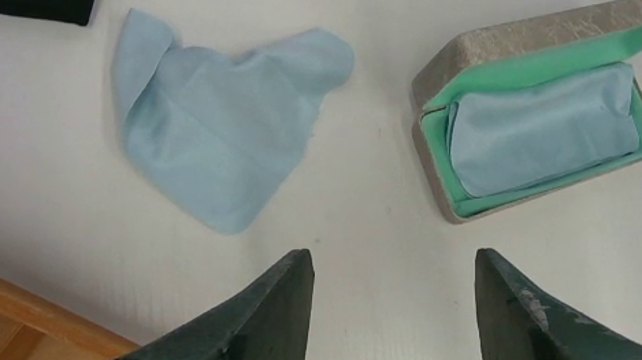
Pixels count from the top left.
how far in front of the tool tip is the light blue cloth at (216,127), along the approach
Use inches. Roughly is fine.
Approximately 5 in.

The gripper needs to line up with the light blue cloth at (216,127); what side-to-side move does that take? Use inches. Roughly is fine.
Something like 3 in to the left.

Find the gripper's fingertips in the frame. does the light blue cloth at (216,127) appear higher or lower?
The light blue cloth at (216,127) is higher in the frame.

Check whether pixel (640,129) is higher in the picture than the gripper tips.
Yes.

